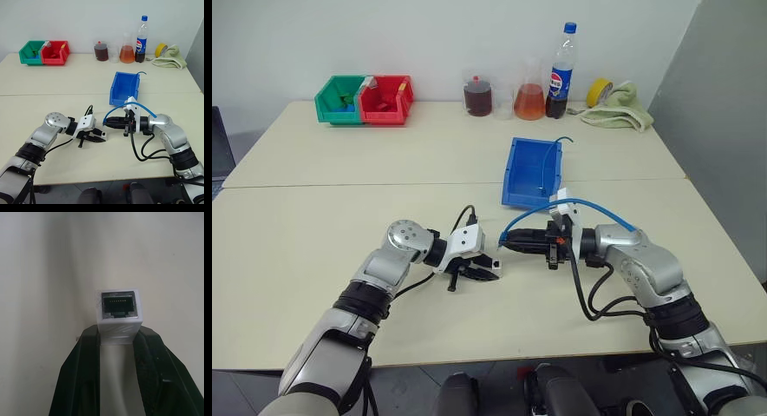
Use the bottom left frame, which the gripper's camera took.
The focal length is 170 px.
**Question:** depth from camera for the spot at pixel column 12, row 325
Measure in inches. Digits only.
**Answer:** 4.2

**Question:** distance from the spot at pixel column 10, row 356 to the white coupler seen at column 119, row 317 in inches? Digits only.
**Answer:** 2.7

**Question:** Looking at this photo, what's the depth of the white coupler seen at column 119, row 317 in inches? Digits only.
**Answer:** 3.1

**Question:** Is the spot at pixel column 81, row 249 in excess of 10 inches from the lens? Reply YES or NO.
**Answer:** NO

**Question:** Please determine whether the spot at pixel column 80, row 362 is closer to the camera than the spot at pixel column 77, row 231. Reply YES or NO.
**Answer:** YES

**Question:** Tell me if the spot at pixel column 188, row 376 is farther away than the spot at pixel column 10, row 356. Reply YES or NO.
**Answer:** NO

